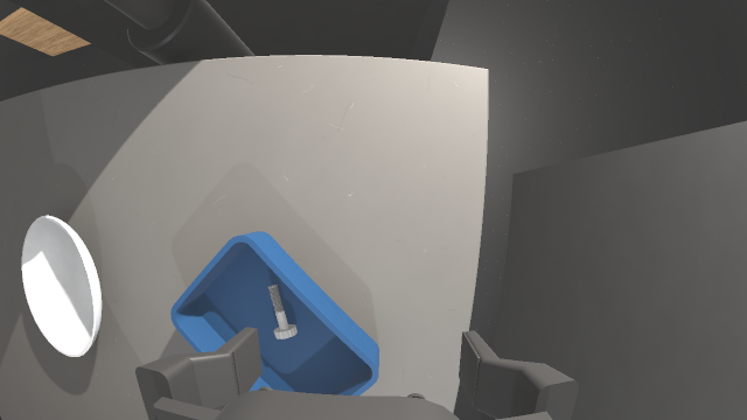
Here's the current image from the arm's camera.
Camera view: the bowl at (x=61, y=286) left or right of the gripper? Left
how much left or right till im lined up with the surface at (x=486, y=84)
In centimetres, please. Right 9.9 cm
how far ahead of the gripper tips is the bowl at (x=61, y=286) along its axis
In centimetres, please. 14.8 cm
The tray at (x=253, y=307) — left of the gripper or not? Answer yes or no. Yes
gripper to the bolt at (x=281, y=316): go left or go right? Left
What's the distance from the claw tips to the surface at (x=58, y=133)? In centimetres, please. 44.8 cm
